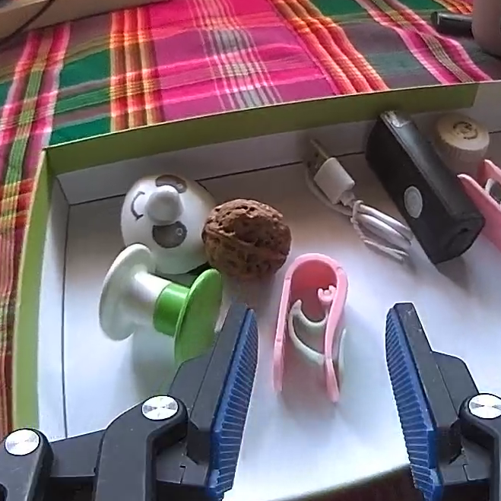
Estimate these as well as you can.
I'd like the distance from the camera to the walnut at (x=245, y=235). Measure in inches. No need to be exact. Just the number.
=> 6
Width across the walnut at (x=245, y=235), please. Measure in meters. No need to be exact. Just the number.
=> 0.03
